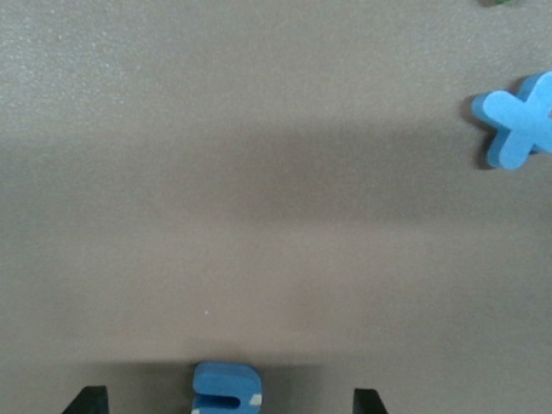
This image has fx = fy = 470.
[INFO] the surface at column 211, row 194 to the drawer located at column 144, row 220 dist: no drawer in this image
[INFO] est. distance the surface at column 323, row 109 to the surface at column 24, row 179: 96 mm
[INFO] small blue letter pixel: column 226, row 412
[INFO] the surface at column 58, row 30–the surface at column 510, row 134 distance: 136 mm
